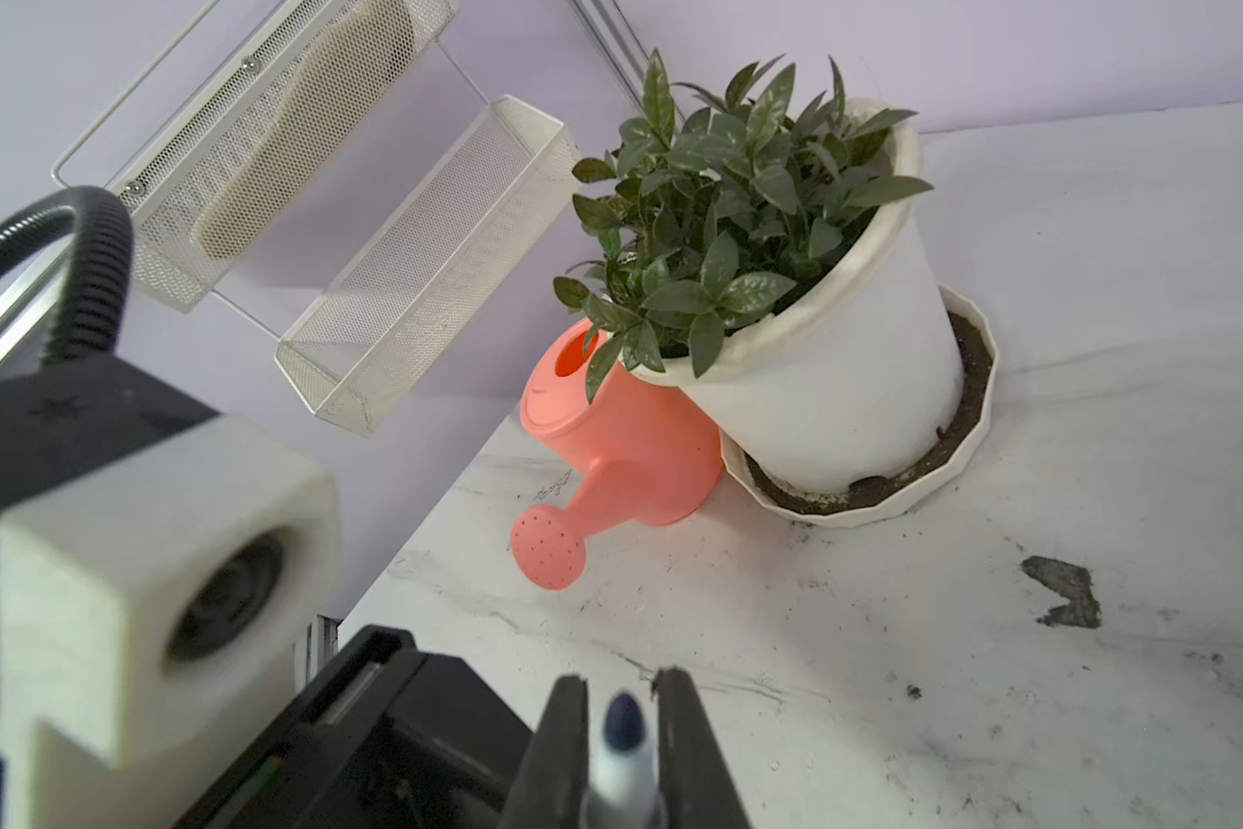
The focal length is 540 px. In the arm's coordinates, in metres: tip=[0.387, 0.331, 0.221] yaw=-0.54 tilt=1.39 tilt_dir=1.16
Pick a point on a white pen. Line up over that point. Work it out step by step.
White pen: pixel (619, 802)
Spot straight below the gripper: below the picture
Error right in the picture ~ 0.010 m
Error up in the picture ~ -0.019 m (measured in the arm's xy plane; from this camera angle, the point appears above the landing spot)
Picture right, in the arm's axes = (cos(yaw), sin(yaw)) = (cos(-0.54), sin(-0.54)) = (0.858, -0.514)
Picture up, in the arm's axes = (-sin(yaw), cos(yaw)) = (0.514, 0.858)
Move = error right * picture right + error up * picture up = 0.010 * (0.858, -0.514) + (-0.019) * (0.514, 0.858) = (-0.001, -0.021) m
Goal = tip + move = (0.387, 0.331) + (-0.001, -0.021) = (0.386, 0.310) m
Length of the move = sqrt((-0.001)**2 + (-0.021)**2) = 0.021 m
Lined up already (within 0.02 m)? 0.021 >= 0.02, so no
